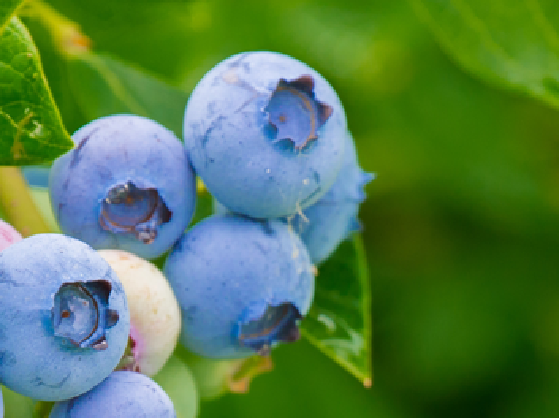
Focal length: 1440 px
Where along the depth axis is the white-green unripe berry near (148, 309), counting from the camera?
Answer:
The white-green unripe berry near (148, 309) sits about 13.0cm away.
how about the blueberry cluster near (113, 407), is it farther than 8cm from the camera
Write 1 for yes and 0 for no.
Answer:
1
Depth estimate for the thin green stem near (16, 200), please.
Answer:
The thin green stem near (16, 200) sits about 14.0cm away.
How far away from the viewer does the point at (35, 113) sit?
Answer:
I'd estimate 12.9cm.
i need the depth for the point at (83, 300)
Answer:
Looks like 12.0cm.
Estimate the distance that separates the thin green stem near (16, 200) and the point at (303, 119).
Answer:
Roughly 2.9cm.
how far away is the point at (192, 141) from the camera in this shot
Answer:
It's about 13.6cm away.
